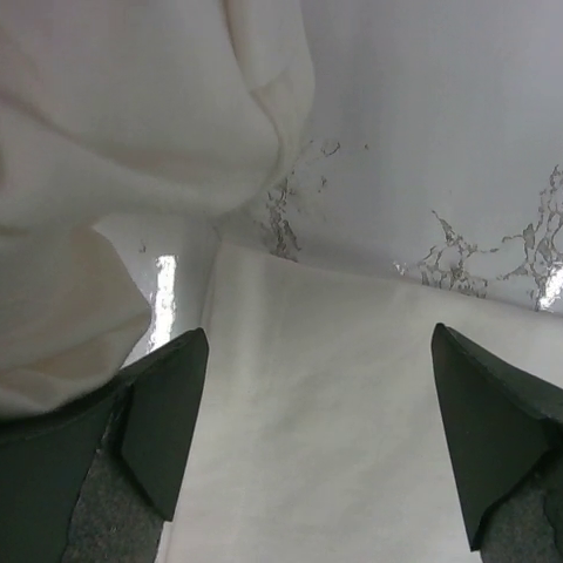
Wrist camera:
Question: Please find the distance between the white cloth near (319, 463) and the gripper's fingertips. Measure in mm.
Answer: about 67mm

